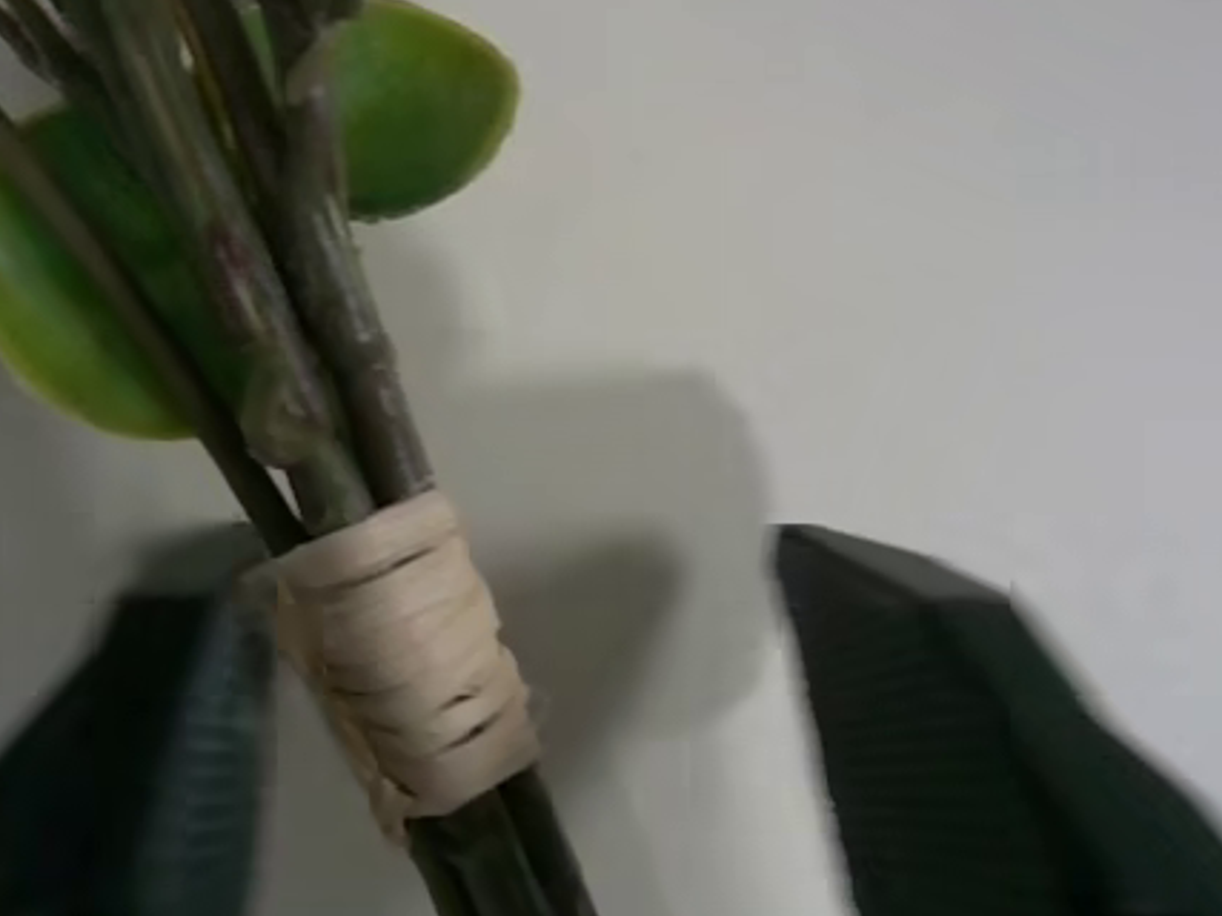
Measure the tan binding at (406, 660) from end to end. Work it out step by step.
Actual size ≈ 2.3 cm
Opposite edges: (342, 530), (475, 797)
Size in the image = √((475 - 342)² + (797 - 530)²) = 298 px
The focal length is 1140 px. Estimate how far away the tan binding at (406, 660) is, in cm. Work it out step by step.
Depth = focal length · actual size / size in the image = 1140 · 2.3 / 298 = 8.8 cm
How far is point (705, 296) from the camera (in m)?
0.116
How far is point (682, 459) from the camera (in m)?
0.114
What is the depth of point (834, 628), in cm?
9.6
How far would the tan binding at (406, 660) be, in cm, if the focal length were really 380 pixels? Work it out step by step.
Depth = focal length · actual size / size in the image = 380 · 2.3 / 298 = 2.9 cm
